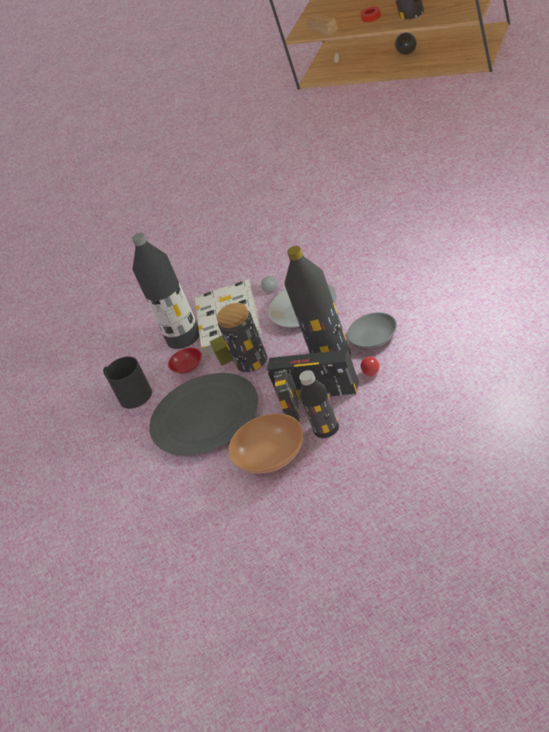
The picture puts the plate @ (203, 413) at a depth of 2.70 metres.
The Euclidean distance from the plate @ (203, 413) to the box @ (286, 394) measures 0.25 metres.
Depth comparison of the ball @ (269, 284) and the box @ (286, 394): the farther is the ball.
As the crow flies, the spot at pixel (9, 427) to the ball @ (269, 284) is 0.71 metres.
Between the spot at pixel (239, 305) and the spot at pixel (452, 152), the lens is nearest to the spot at pixel (239, 305).
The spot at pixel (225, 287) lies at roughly 3.00 metres from the camera.
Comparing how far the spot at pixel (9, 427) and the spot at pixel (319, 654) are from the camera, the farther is the spot at pixel (9, 427).
